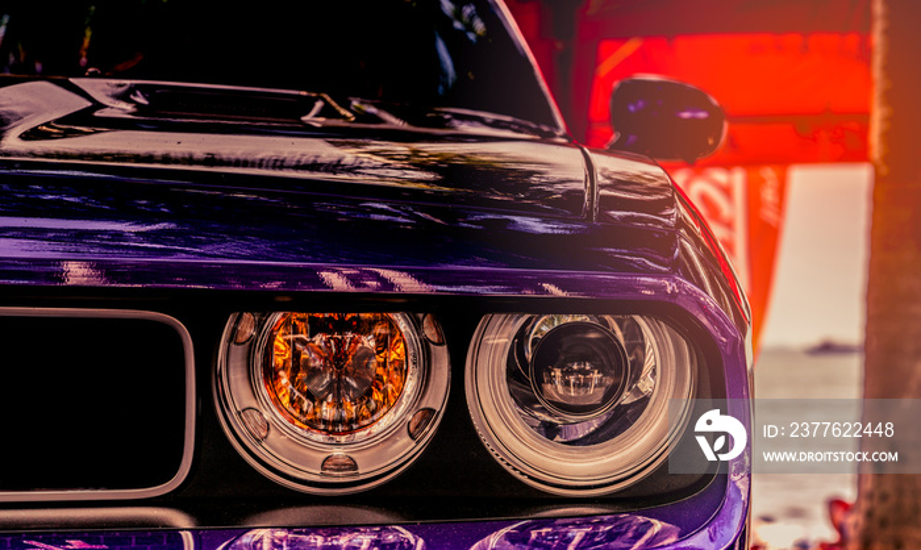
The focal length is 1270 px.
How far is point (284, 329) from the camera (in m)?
1.12
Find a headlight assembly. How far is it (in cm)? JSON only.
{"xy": [330, 394], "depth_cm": 112.8}
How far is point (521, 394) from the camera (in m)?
1.16
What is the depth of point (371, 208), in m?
1.12
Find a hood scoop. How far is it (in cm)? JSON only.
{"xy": [211, 101], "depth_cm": 145.5}
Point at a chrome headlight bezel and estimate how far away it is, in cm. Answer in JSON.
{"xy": [317, 446], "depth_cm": 114.4}
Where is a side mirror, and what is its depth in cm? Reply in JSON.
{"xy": [665, 120], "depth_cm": 184.1}
